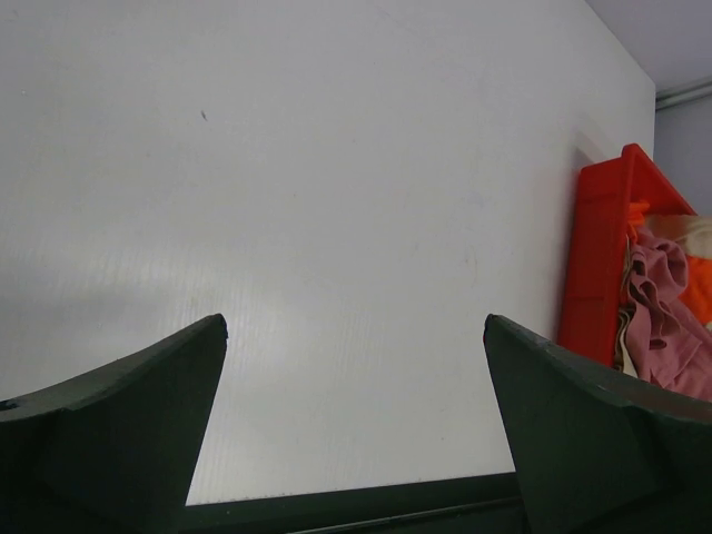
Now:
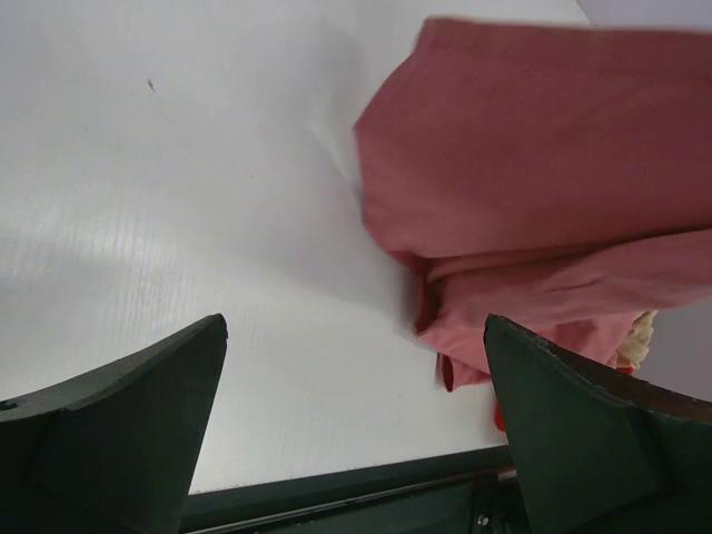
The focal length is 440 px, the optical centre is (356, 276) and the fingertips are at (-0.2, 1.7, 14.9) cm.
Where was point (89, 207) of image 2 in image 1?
[150, 227]
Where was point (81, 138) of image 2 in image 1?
[144, 165]
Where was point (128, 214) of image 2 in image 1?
[183, 233]
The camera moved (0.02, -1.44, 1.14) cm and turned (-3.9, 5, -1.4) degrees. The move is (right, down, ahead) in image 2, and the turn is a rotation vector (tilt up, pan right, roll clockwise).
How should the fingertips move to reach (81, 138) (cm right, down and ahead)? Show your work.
Same point in image 1: (144, 165)
Lens distortion: small
Corrected for the turn = (144, 165) rotated by (3.9, -5, 1.4) degrees = (93, 120)
Disparity in y = 120 - 138 = -18 px
Pixels from centre = 120 - 276 = -156 px
Depth = (focal length * move down - pixels from centre * move ahead) / disparity = (440 * (-1.44) - (-156) * 1.14) / (-18) = (-633.6 - (-177.84)) / (-18) = -455.76 / (-18) = 25.3 cm
Right of the camera = (x - centre x) * depth / focal length = (81 - 356) * 25.3 / 440 = -15.8 cm
Down from the camera = (y - centre y) * depth / focal length = (138 - 276) * 25.3 / 440 = -7.9 cm
From the fingertips = (right, down, depth) - fingertips = (-15.8, -7.9, 25.3) - (-0.2, 1.7, 14.9) = (-15.6, -9.6, 10.4) cm
Between the fingers? no
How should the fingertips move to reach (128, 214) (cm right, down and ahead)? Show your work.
Same point in image 1: (183, 233)
Lens distortion: small
Corrected for the turn = (183, 233) rotated by (3.9, -5, 1.4) degrees = (137, 195)
Disparity in y = 195 - 214 = -19 px
Pixels from centre = 195 - 276 = -81 px
Depth = (focal length * move down - pixels from centre * move ahead) / disparity = (440 * (-1.44) - (-81) * 1.14) / (-19) = (-633.6 - (-92.34)) / (-19) = -541.26 / (-19) = 28.5 cm
Right of the camera: about -14.9 cm
Down from the camera: about -4.1 cm
From the fingertips = (right, down, depth) - fingertips = (-14.9, -4.1, 28.5) - (-0.2, 1.7, 14.9) = (-14.7, -5.8, 13.6) cm
Between the fingers? no
